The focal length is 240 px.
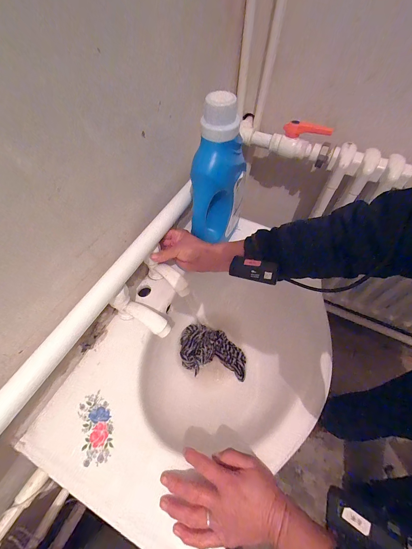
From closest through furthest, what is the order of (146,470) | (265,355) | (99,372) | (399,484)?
(146,470)
(99,372)
(265,355)
(399,484)

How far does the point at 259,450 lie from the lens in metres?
0.35

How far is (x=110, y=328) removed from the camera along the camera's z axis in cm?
43.5

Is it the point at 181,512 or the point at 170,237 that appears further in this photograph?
the point at 170,237

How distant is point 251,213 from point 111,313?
2.133 ft

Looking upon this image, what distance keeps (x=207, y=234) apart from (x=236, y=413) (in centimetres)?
33.7

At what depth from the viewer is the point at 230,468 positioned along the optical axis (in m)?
0.32

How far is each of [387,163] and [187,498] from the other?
27.17 inches

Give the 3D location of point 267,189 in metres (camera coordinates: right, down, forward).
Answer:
(0.198, -0.274, 0.764)

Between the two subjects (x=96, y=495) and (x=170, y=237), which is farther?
(x=170, y=237)

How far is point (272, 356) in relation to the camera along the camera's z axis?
1.595ft

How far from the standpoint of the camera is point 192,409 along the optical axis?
0.43 meters

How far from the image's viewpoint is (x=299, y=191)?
0.72 meters

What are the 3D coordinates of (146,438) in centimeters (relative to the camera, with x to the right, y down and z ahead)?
(-8.8, 24.2, 35.0)

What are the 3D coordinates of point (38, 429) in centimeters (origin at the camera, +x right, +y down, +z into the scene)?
(-25.0, 23.2, 35.4)

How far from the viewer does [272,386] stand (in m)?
0.44

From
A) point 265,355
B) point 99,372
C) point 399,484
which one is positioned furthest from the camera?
point 399,484

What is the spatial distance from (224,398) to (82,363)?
0.26 meters

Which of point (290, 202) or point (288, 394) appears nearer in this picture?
point (288, 394)

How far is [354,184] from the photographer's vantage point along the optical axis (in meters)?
0.54

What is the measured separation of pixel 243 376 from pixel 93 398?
0.27 metres

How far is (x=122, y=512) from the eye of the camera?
30.7cm

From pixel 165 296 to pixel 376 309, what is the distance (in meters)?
0.79
